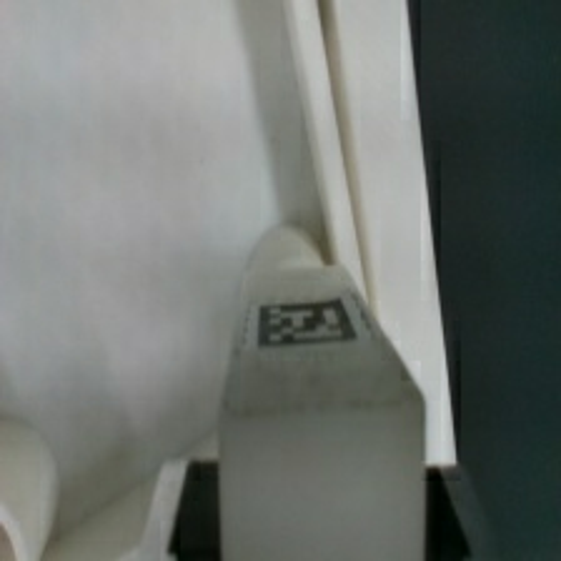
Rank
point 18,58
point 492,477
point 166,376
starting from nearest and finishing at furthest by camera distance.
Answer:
point 18,58 < point 166,376 < point 492,477

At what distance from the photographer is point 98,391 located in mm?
151

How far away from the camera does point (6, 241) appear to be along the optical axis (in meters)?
0.139

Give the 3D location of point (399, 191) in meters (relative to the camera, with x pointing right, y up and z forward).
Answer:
(0.036, 0.015, 0.125)

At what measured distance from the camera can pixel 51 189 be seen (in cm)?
13.7

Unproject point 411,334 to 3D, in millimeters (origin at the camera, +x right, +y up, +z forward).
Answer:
(43, -11, 135)

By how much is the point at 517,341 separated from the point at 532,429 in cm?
2.8

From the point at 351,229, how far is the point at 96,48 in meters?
0.091

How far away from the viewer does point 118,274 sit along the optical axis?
14.5 centimetres

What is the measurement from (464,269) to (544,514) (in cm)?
8.8

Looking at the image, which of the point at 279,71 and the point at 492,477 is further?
the point at 492,477

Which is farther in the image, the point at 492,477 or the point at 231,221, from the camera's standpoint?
the point at 492,477

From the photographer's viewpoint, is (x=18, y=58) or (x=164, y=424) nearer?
(x=18, y=58)

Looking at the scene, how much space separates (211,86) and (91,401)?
0.268 ft

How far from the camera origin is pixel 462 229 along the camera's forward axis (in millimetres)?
159

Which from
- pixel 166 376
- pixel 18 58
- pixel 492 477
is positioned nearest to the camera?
pixel 18 58

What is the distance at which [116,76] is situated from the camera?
134 millimetres

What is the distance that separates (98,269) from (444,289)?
0.135 metres

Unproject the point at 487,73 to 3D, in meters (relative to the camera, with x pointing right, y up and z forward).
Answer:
(0.076, 0.043, 0.150)

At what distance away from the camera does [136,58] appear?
5.26 inches

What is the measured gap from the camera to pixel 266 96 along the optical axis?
0.140m

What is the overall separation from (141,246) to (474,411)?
145 mm

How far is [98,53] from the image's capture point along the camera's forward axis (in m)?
0.132
